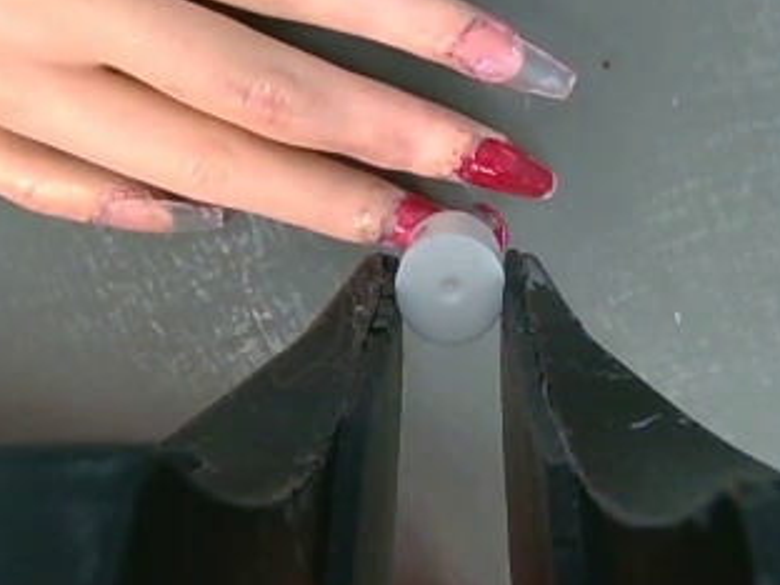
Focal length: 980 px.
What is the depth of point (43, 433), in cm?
22.5
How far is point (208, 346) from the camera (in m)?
0.22
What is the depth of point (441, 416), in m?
0.09
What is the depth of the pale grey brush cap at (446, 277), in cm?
12.8
